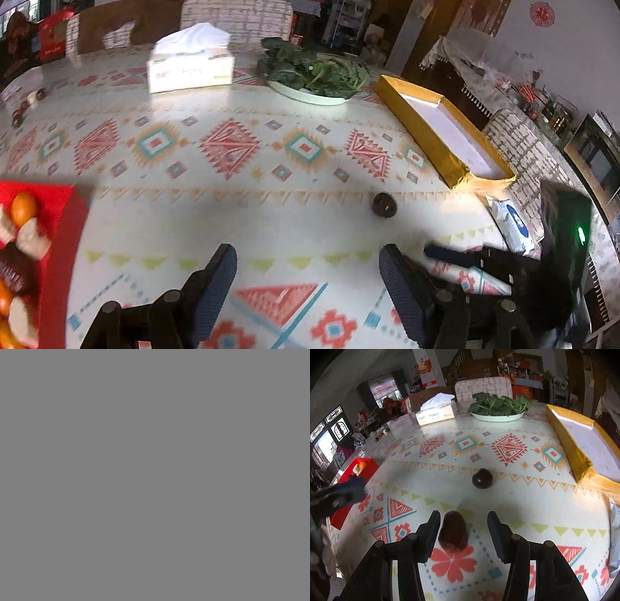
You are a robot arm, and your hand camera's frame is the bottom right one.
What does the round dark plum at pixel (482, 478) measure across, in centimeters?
2.8 centimeters
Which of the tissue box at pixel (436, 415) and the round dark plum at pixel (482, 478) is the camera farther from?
The tissue box
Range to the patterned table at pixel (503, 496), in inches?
5.7 inches
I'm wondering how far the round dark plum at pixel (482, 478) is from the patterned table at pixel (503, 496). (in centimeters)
3.6 centimeters
